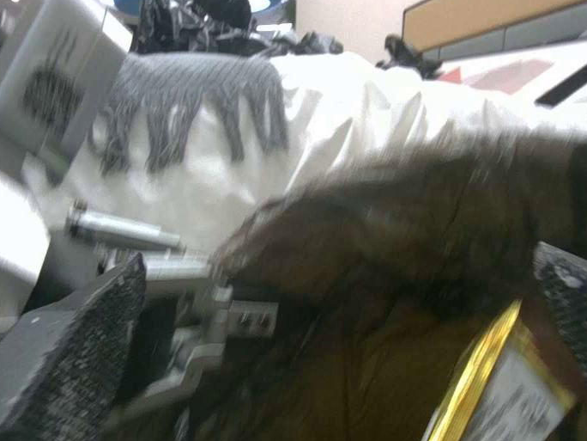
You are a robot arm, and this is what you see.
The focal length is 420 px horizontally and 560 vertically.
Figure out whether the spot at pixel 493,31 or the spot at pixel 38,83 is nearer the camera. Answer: Comparing how far the spot at pixel 38,83 and the spot at pixel 493,31 are from the camera, the nearer is the spot at pixel 38,83.
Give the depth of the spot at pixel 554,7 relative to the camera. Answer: The distance between the lens and the spot at pixel 554,7 is 1.68 m.
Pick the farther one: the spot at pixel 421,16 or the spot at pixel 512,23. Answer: Of the spot at pixel 421,16 and the spot at pixel 512,23, the one farther from the camera is the spot at pixel 421,16.
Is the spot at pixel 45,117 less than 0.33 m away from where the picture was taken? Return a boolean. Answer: True
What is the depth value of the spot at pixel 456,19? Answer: The distance between the lens and the spot at pixel 456,19 is 2.21 m.
